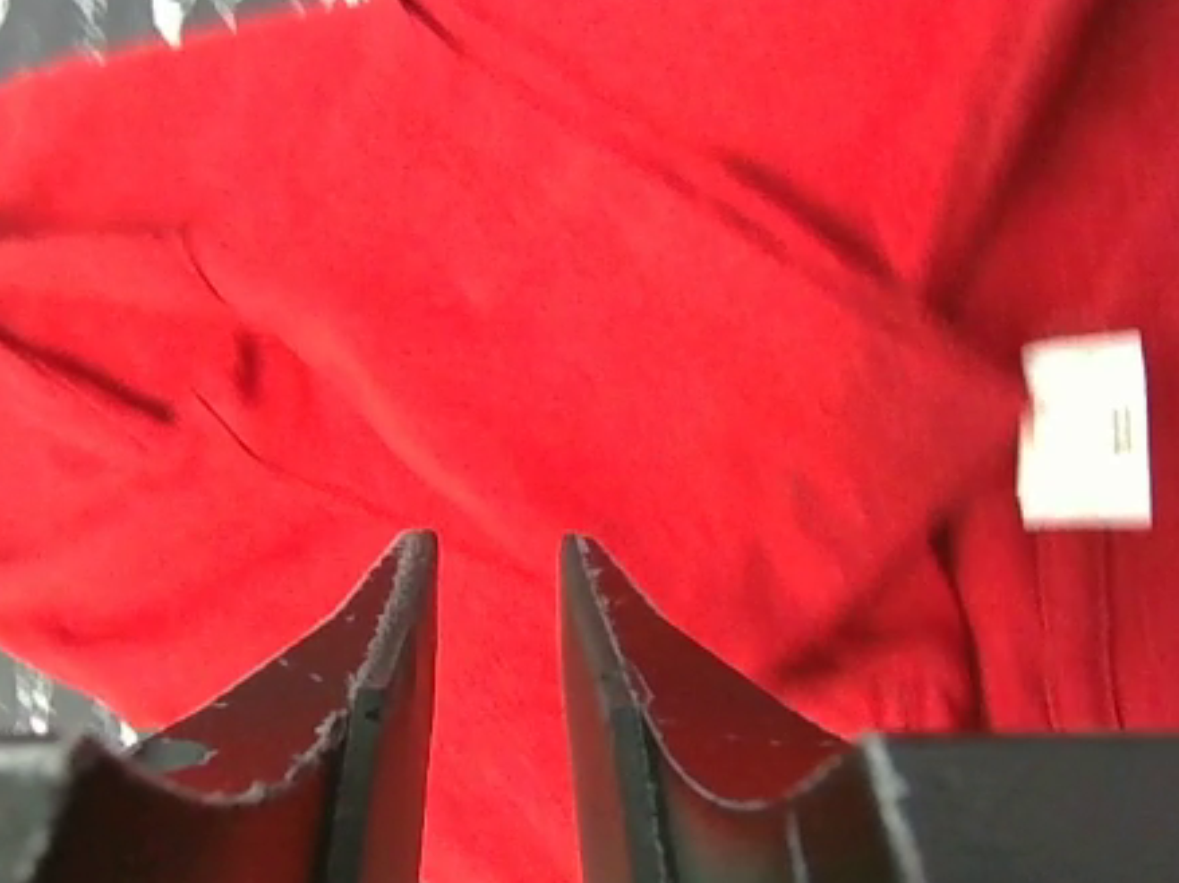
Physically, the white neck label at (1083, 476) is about 3.1 centimetres in length.
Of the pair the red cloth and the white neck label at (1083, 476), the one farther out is the red cloth.
